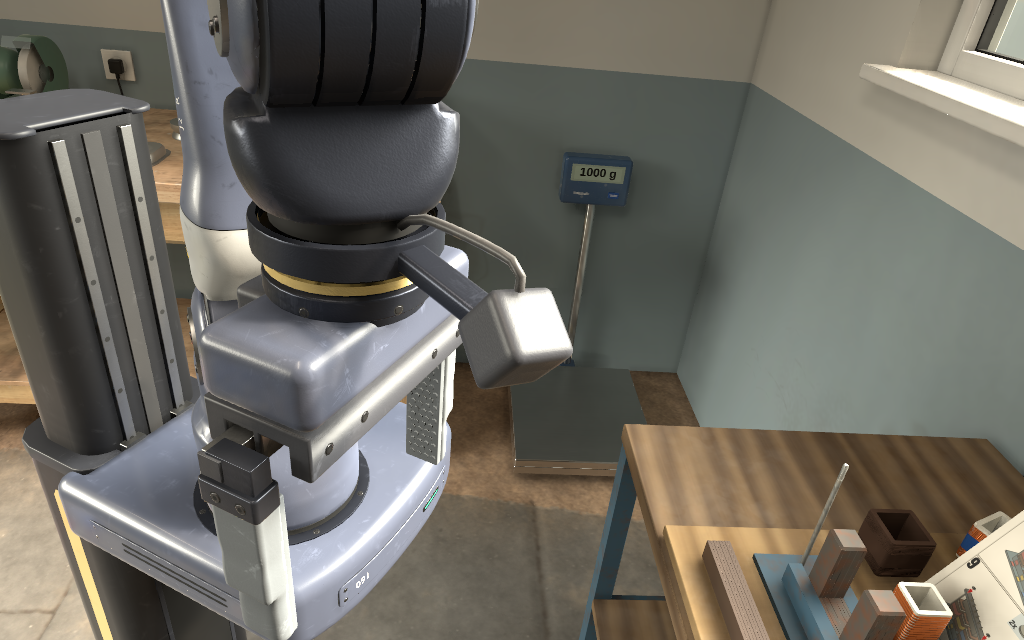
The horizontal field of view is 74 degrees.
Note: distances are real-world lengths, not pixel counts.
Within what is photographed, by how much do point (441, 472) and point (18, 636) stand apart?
140.0 cm

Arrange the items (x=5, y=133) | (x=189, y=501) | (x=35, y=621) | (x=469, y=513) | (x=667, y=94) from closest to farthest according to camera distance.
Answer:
(x=5, y=133)
(x=189, y=501)
(x=35, y=621)
(x=469, y=513)
(x=667, y=94)

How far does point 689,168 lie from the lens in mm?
2260

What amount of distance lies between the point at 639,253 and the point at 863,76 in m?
1.063

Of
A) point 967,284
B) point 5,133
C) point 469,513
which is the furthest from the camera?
point 469,513

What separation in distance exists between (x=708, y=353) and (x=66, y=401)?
203.3cm

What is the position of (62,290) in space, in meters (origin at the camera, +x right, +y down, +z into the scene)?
(-0.393, -0.026, 0.598)

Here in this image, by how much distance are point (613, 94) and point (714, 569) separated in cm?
166.8

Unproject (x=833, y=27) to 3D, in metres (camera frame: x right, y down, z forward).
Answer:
(0.781, -0.711, 1.663)

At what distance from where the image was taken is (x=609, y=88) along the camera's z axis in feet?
6.945

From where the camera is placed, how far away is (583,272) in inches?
93.19

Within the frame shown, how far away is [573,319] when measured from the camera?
2461mm

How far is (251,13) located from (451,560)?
178.7 cm

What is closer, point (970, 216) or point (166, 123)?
point (970, 216)

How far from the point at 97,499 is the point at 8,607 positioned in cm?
132.4

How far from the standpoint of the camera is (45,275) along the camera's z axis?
23.06 inches

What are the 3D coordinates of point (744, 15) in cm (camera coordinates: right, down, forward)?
(68.9, -90.2, 202.7)

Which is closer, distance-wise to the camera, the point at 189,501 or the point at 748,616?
the point at 189,501

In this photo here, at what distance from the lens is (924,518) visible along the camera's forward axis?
93.6 cm

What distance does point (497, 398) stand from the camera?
8.012 feet

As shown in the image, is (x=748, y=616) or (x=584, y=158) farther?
(x=584, y=158)

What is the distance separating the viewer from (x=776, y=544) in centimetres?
85.2

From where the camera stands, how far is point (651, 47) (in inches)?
81.14
